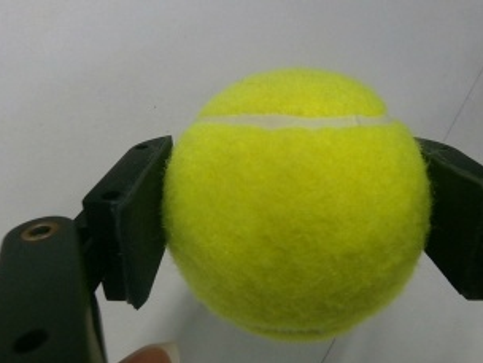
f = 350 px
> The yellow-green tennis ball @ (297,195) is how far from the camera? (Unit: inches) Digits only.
3
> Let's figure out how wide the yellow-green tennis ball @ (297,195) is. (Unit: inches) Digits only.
3
